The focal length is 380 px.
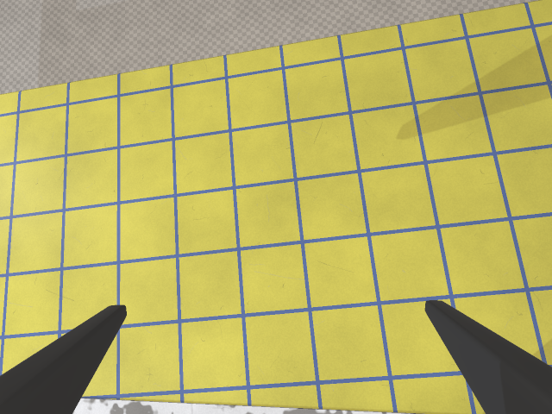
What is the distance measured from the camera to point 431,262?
0.198m

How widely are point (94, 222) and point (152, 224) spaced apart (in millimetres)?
37

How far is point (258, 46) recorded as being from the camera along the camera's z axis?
3.625 ft

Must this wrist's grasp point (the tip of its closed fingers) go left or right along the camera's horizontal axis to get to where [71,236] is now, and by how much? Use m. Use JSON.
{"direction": "left", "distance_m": 0.125}

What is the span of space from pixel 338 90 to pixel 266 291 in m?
0.125

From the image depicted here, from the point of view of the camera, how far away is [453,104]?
215 mm

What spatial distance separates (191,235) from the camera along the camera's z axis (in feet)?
0.722

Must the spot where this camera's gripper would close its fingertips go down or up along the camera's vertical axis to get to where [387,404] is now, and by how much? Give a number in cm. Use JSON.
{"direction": "down", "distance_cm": 6.3}

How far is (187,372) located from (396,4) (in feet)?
3.793

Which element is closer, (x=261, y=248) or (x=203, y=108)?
(x=261, y=248)

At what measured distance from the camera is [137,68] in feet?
3.767

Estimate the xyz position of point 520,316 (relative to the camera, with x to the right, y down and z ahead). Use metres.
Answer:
(0.121, 0.054, 0.187)

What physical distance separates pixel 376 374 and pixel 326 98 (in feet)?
0.508

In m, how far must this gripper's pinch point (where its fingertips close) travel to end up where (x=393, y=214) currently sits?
0.106

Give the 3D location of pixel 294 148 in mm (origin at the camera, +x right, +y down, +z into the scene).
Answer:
(11, -34, 223)

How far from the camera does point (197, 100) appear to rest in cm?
23.9

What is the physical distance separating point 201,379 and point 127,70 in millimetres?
1154

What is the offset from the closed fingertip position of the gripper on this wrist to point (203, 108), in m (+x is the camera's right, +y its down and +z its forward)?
(-0.045, -0.096, 0.110)

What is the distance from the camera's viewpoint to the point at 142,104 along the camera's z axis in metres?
0.244

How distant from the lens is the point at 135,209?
0.750 ft

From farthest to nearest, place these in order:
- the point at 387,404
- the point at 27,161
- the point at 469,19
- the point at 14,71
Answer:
the point at 14,71 → the point at 27,161 → the point at 469,19 → the point at 387,404

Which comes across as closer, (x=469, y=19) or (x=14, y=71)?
(x=469, y=19)

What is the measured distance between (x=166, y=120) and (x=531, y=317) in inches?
9.04

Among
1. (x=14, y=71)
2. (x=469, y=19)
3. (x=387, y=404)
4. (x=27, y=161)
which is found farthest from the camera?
(x=14, y=71)

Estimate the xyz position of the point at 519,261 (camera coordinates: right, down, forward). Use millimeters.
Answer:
(124, 28, 192)

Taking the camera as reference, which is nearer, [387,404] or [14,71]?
[387,404]

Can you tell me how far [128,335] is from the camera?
0.213m
